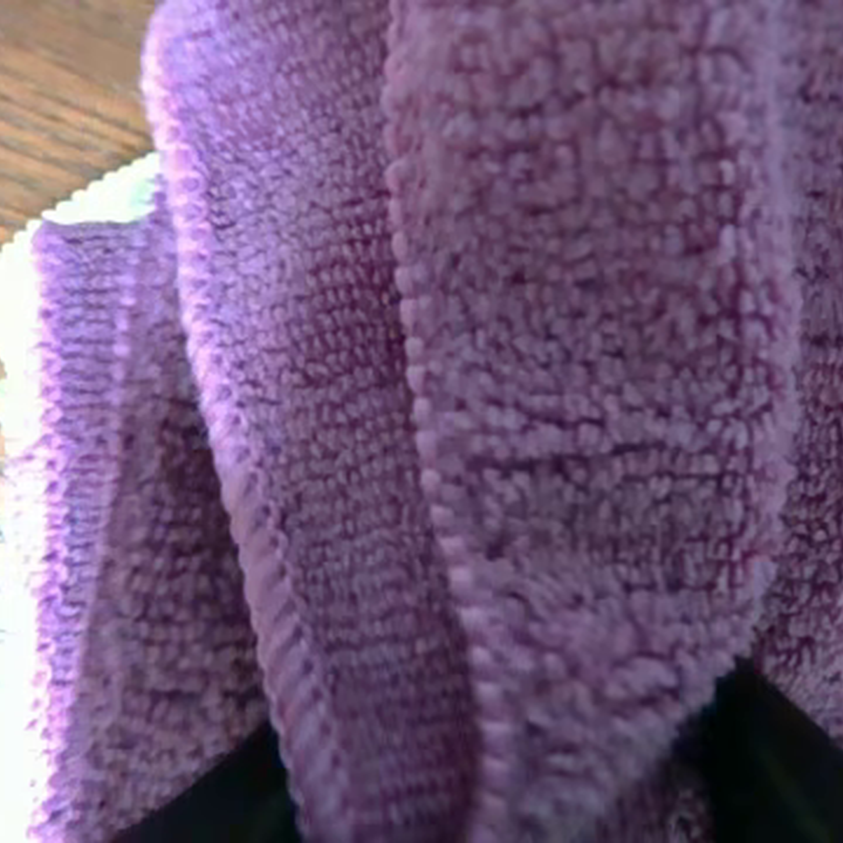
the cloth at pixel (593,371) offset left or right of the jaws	6 mm right
